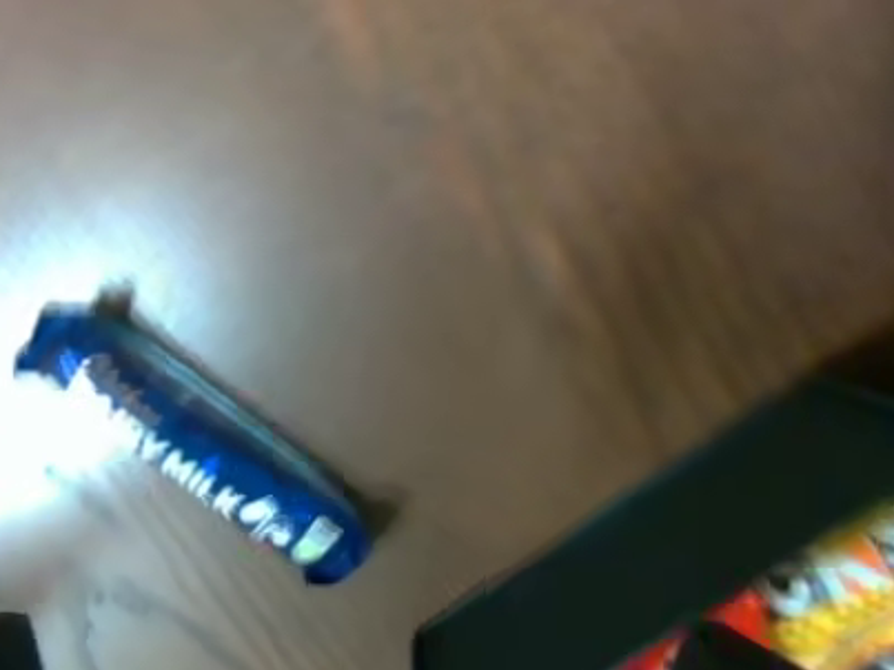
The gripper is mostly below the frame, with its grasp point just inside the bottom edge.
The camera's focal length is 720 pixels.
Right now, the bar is 17.2 cm from the gripper tips.
